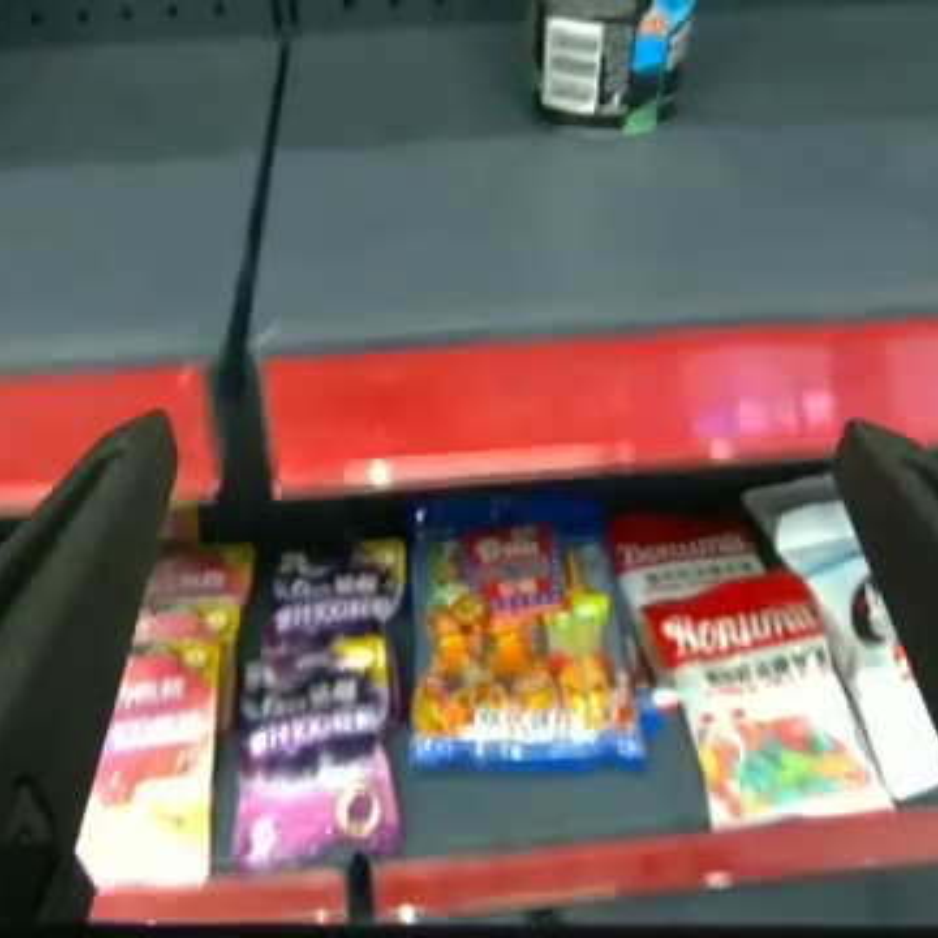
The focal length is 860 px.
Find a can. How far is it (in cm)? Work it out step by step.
Location: (608, 42)
Opposite edges: (532, 67), (678, 67)
Size in the image = 678 - 532 = 146 px
Real size ≈ 5.8 cm
Depth = focal length * real size / size in the image = 860 * 5.8 / 146 = 34.2 cm
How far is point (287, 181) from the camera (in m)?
0.331
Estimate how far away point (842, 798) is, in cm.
55.8
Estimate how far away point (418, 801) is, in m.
0.557
